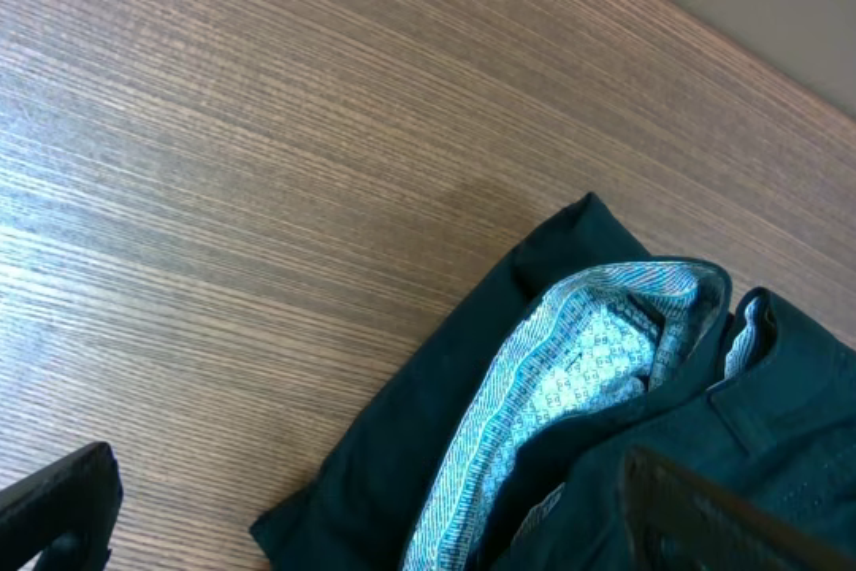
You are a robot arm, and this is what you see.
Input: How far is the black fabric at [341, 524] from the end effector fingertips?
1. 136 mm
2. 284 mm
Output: 1.
